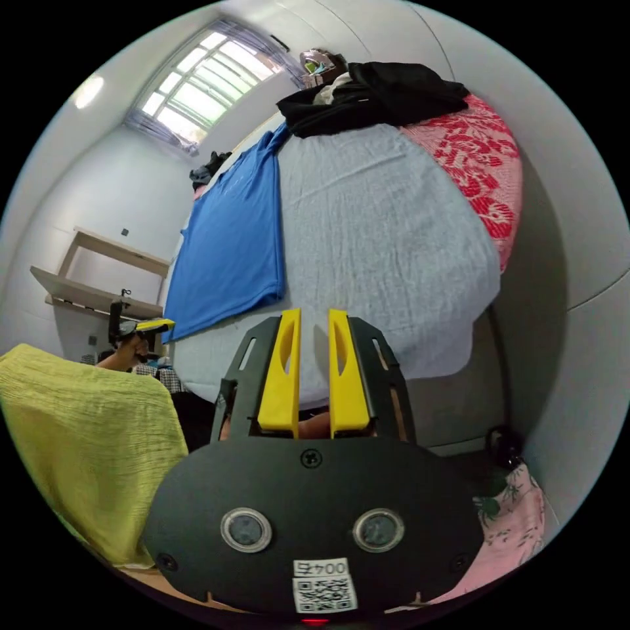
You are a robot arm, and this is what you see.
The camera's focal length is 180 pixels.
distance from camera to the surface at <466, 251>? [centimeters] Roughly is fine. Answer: Approximately 12 centimeters.
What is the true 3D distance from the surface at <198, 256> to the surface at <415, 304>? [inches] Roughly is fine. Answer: Approximately 22 inches.
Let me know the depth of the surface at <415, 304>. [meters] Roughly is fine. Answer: Approximately 0.14 meters.
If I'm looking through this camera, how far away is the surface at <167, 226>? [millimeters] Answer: Approximately 2016 millimeters.
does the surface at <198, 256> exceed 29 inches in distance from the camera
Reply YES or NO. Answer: NO.
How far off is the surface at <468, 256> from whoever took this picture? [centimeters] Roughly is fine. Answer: Approximately 12 centimeters.
